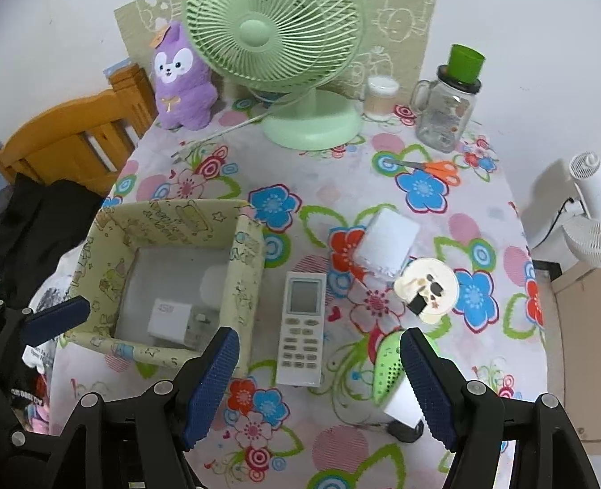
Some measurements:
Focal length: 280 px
The white charger at (167, 316) sits 266 millimeters from the camera.
Comparing how far the round badge at (429, 287) and the spot at pixel (328, 174) are from the camera, the nearer is the round badge at (429, 287).
Looking at the pale yellow patterned box at (243, 268) and the white square box at (388, 241), the one further back is the white square box.
Measured from the camera, the spot at pixel (325, 255) is 329 millimeters away.
Of the pair the white remote at (302, 321) and the purple plush at (183, 80), the one farther out is the purple plush.
As for the green desk fan at (271, 35) and the spot at pixel (287, 270), the farther away is the spot at pixel (287, 270).
